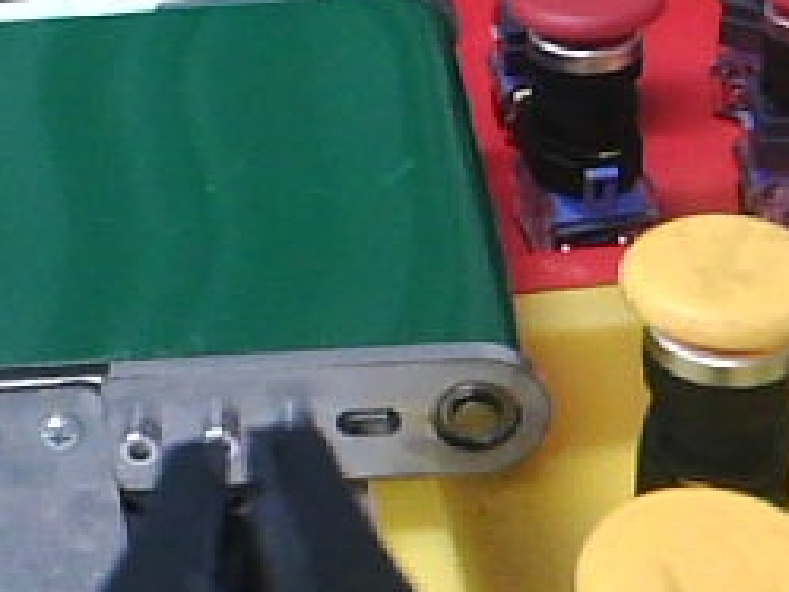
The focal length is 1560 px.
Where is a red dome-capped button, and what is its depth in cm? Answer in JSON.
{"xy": [568, 1], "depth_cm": 38.5}
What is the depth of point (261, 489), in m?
0.102
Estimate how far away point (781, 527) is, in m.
0.231
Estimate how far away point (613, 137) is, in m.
0.395
